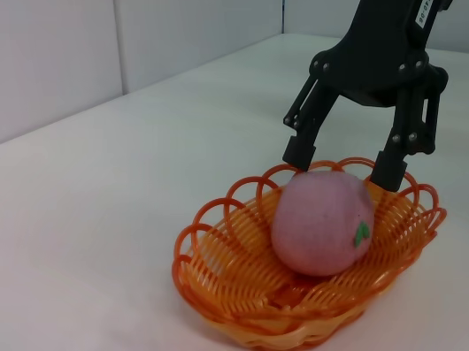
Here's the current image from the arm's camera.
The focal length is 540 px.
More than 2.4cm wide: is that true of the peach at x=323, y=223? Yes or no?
yes
